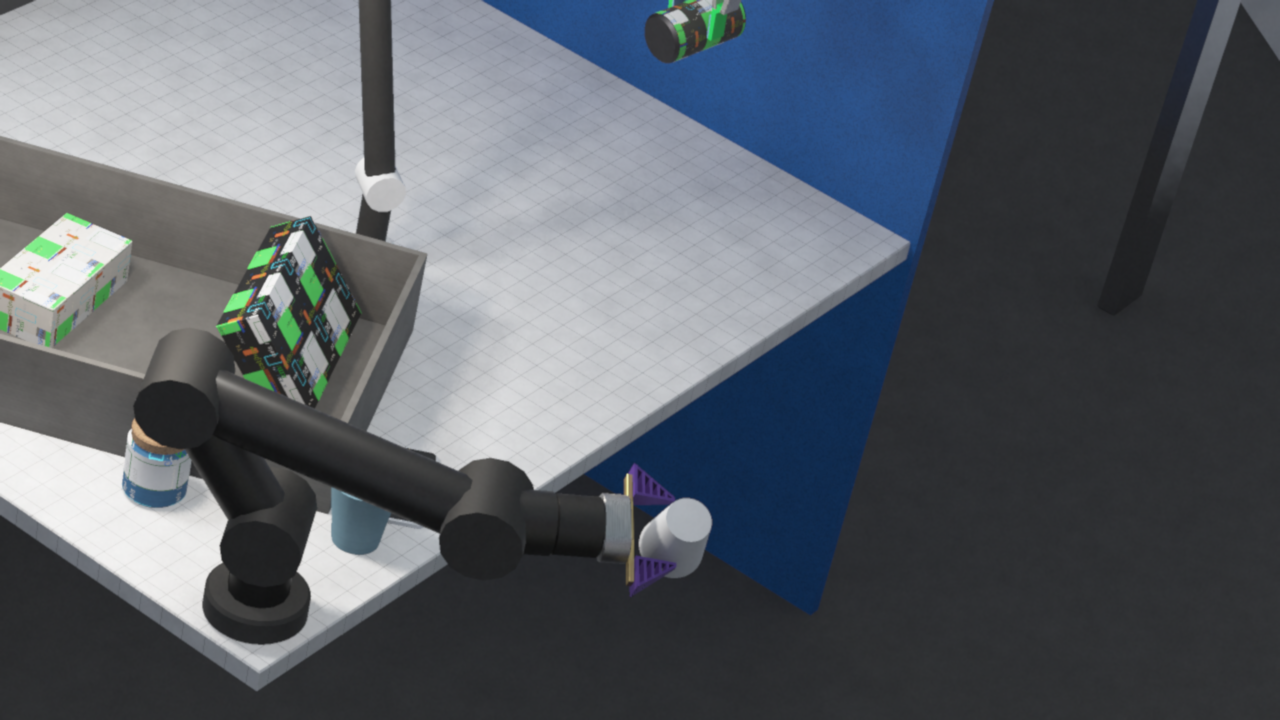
<question>How far into the scene is the box seen at column 61, row 280, counting from the camera?
A. 4.23 m
B. 8.35 m</question>
<answer>A</answer>
<question>Can you see whether the spot at column 10, row 254 or the cup seen at column 678, row 536 is farther from the camera?
A. the cup seen at column 678, row 536
B. the spot at column 10, row 254</question>
<answer>B</answer>
<question>Checking: how far is the can seen at column 688, row 30 from my camera right now?
A. 6.88 m
B. 4.38 m</question>
<answer>B</answer>
<question>The jar seen at column 154, row 471: more than 5 m from the lens or not?
A. No
B. Yes</question>
<answer>A</answer>
<question>how far away is the spot at column 546, row 88 from the camera in this shot
A. 2.50 m
B. 4.93 m
C. 9.71 m</question>
<answer>B</answer>
<question>If you measured straight from the jar seen at column 154, row 471 to the can seen at column 688, row 30 with a ruler, what would you get?
A. 0.91 m
B. 1.53 m</question>
<answer>A</answer>
<question>What's the depth to the spot at column 801, row 153?
A. 8.43 m
B. 4.84 m</question>
<answer>B</answer>
<question>Relative to the camera, is the spot at column 286, row 22 farther off than the spot at column 302, row 551?
A. Yes
B. No</question>
<answer>A</answer>
